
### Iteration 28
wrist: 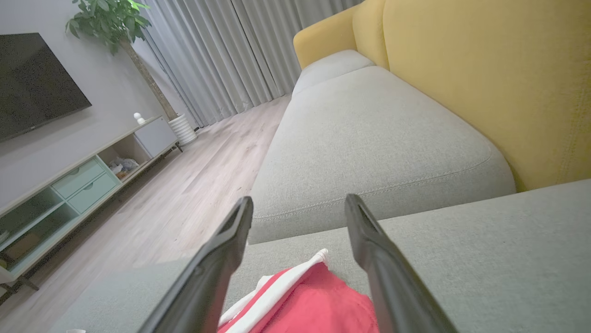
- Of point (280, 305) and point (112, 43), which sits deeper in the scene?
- Point (112, 43).
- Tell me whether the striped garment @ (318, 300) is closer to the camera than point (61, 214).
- Yes.
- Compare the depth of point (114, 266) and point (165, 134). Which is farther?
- Point (165, 134).

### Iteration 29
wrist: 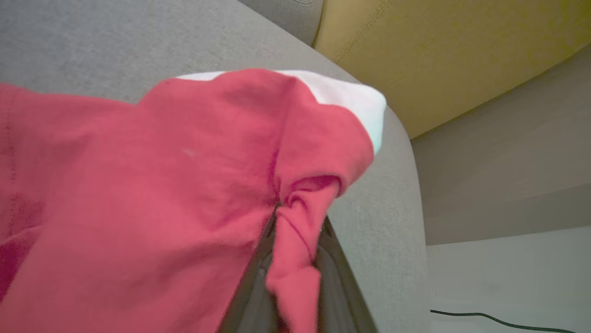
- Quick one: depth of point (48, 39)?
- Approx. 130 mm.

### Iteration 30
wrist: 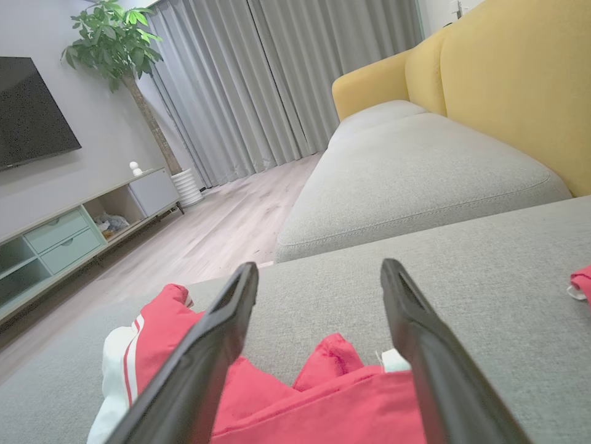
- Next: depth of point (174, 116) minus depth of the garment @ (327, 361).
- Approx. 3675 mm.
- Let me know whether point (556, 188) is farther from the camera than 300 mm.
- Yes.
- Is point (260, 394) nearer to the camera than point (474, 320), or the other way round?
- Point (260, 394).

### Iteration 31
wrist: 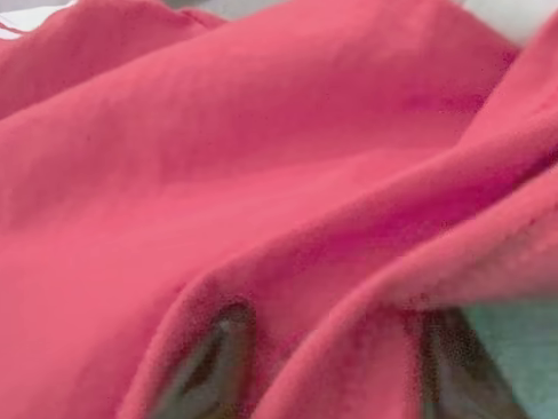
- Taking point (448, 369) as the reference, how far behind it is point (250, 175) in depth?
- Approx. 56 mm.
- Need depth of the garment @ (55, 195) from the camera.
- Approx. 156 mm.
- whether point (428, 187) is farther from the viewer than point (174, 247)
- No.
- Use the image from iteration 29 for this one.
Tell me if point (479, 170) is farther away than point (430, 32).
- Yes.
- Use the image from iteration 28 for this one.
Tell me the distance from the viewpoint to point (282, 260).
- Approx. 323 mm.
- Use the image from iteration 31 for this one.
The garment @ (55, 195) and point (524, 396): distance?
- Approx. 125 mm.
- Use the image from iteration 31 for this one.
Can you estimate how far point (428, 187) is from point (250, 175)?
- Approx. 52 mm.
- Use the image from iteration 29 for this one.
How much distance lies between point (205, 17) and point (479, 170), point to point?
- Approx. 494 mm.
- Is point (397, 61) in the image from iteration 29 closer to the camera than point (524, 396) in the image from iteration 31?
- No.
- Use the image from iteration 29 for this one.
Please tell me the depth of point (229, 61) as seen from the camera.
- Approx. 207 mm.
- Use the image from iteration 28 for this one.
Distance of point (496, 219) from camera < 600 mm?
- Yes.
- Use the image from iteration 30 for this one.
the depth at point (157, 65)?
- Approx. 3676 mm.
